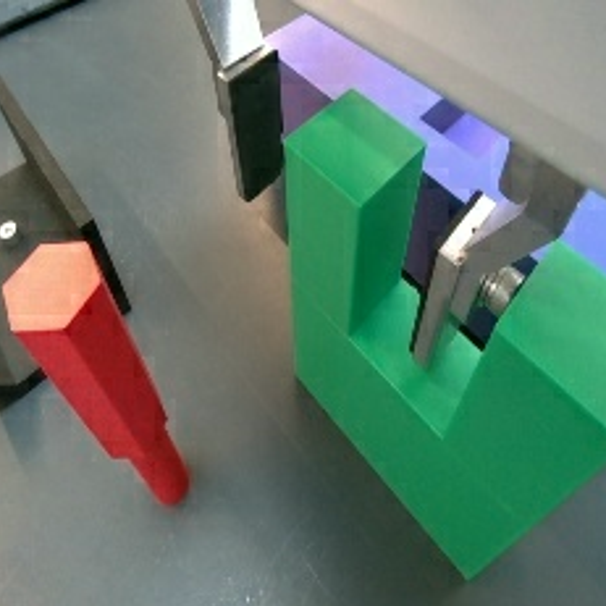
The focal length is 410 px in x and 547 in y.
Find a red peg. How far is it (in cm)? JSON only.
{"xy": [59, 303], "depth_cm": 9.2}
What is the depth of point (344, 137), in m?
0.118
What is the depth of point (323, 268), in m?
0.134
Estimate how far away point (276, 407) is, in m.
0.191
